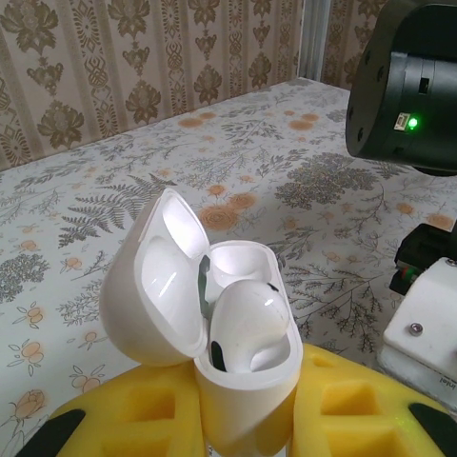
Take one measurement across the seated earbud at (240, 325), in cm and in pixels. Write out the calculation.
Real size ≈ 1.4 cm
Endpoints: (211, 320), (284, 334)
Size in pixels = sqrt((284 - 211)^2 + (334 - 320)^2) = 74 px
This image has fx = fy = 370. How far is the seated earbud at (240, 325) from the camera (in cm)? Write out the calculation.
Distance = focal length * real size / size in pixels = 370 * 1.4 / 74 = 7.0 cm
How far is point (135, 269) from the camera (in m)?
0.06
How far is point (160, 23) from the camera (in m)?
0.58
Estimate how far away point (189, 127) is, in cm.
60.0
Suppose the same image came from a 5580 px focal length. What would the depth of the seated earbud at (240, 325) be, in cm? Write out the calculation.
Distance = focal length * real size / size in pixels = 5580 * 1.4 / 74 = 105.6 cm
